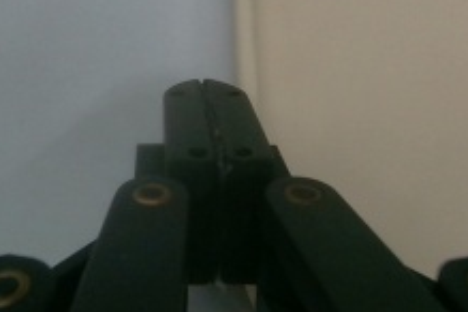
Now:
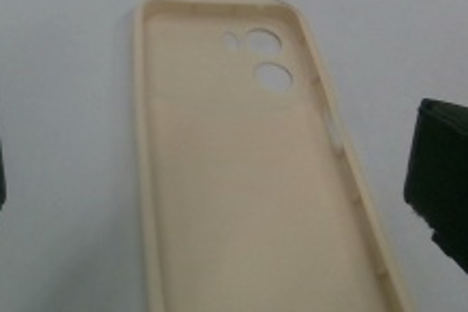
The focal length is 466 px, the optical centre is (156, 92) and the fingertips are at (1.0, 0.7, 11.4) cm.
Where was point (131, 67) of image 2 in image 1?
out of view
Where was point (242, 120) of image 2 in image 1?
out of view
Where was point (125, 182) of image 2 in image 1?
[216, 19]
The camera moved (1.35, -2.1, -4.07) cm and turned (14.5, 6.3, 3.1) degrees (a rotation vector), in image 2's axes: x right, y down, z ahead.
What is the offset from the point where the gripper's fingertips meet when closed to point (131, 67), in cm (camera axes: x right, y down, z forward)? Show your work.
Match in image 1: out of view, so can't triangulate
Estimated depth ≈ 20.2 cm
Right of the camera = (x − centre x) × depth ÷ focal length = (131 − 156) × 20.2 ÷ 466 = -1.1 cm
Down from the camera = (y − centre y) × depth ÷ focal length = (67 − 92) × 20.2 ÷ 466 = -1.1 cm
From the fingertips = (right, down, depth) − fingertips = (-1.1, -1.1, 20.2) − (1.0, 0.7, 11.4) = (-2.1, -1.8, 8.8) cm
Would the fingertips close on that exact spot? no
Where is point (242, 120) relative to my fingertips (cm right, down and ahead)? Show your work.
Match in image 1: out of view, so can't triangulate
Estimated depth ≈ 19.2 cm
Right of the camera = (x − centre x) × depth ÷ focal length = (242 − 156) × 19.2 ÷ 466 = 3.5 cm
Down from the camera = (y − centre y) × depth ÷ focal length = (120 − 92) × 19.2 ÷ 466 = 1.2 cm
From the fingertips = (right, down, depth) − fingertips = (3.5, 1.2, 19.2) − (1.0, 0.7, 11.4) = (2.5, 0.5, 7.8) cm
Would the fingertips close on that exact spot? no
